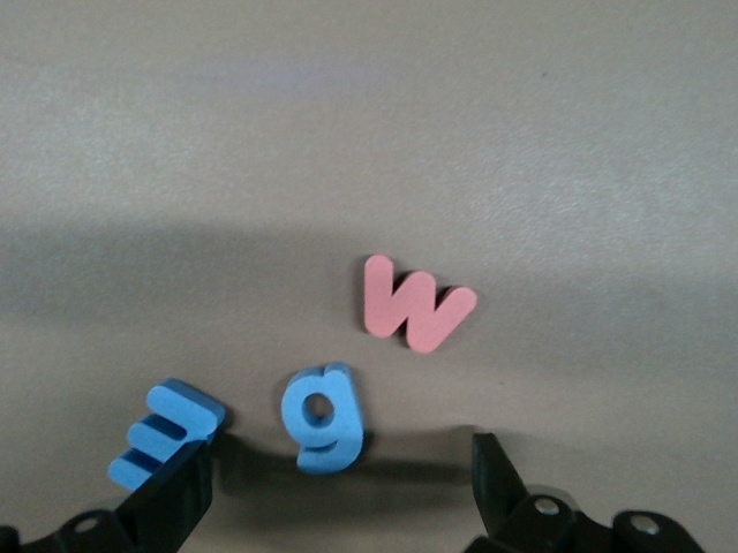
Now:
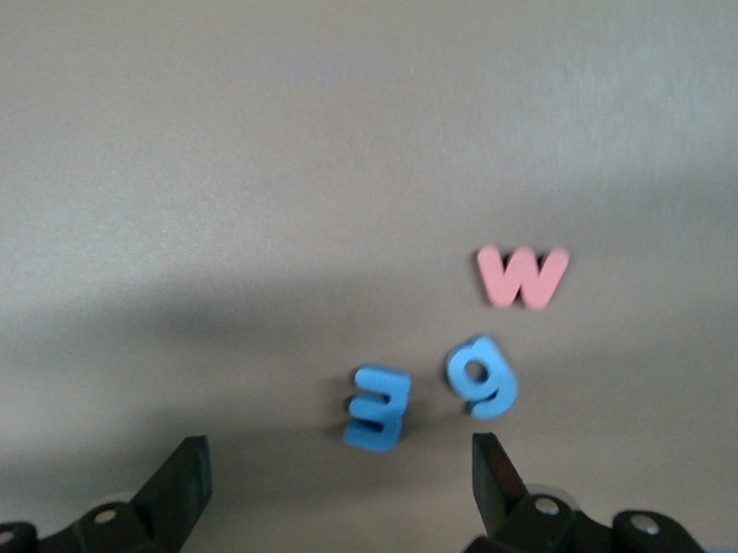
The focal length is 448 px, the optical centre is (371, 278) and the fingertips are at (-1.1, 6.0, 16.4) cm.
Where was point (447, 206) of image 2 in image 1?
[352, 186]
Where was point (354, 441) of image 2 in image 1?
[116, 476]
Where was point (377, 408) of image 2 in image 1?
[164, 440]
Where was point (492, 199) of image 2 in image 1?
[408, 199]
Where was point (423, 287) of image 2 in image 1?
[287, 281]
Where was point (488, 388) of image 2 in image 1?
[325, 436]
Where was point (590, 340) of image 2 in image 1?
[470, 411]
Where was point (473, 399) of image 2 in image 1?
[303, 444]
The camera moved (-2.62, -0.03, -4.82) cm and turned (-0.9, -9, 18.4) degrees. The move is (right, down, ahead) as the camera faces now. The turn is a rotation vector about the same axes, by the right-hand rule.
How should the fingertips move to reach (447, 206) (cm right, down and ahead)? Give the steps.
In image 1: (352, 186)
Lens distortion: small
Without the rotation = (352, 186) rotated by (0.9, 9, -18.4) degrees = (392, 178)
Disparity in x = 392 − 447 = -55 px
Pixels from centre = 392 − 371 = 21 px
Depth = (focal length × move right − pixels from centre × move ahead) / disparity = (448 × (-2.62) − 21 × (-4.82)) / (-55) = (-1173.76 − (-101.22)) / (-55) = -1072.54 / (-55) = 19.5 cm
Right of the camera = (x − centre x) × depth / focal length = (447 − 371) × 19.5 / 448 = 3.3 cm
Down from the camera = (y − centre y) × depth / focal length = (206 − 278) × 19.5 / 448 = -3.1 cm
Offset = (right, down, depth) − fingertips = (3.3, -3.1, 19.5) − (-1.1, 6.0, 16.4) = (4.4, -9.1, 3.1) cm
Between the fingers? no
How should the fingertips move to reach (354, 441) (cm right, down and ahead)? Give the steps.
In image 1: (116, 476)
Lens distortion: small
Without the rotation = (116, 476) rotated by (0.9, 9, -18.4) degrees = (270, 511)
Disparity in x = 270 − 354 = -84 px
Pixels from centre = 270 − 371 = -101 px
Depth = (focal length × move right − pixels from centre × move ahead) / disparity = (448 × (-2.62) − (-101) × (-4.82)) / (-84) = (-1173.76 − 486.82) / (-84) = -1660.58 / (-84) = 19.8 cm
Right of the camera = (x − centre x) × depth / focal length = (354 − 371) × 19.8 / 448 = -0.8 cm
Down from the camera = (y − centre y) × depth / focal length = (441 − 278) × 19.8 / 448 = 7.2 cm
Offset = (right, down, depth) − fingertips = (-0.8, 7.2, 19.8) − (-1.1, 6.0, 16.4) = (0.3, 1.2, 3.4) cm
Between the fingers? no
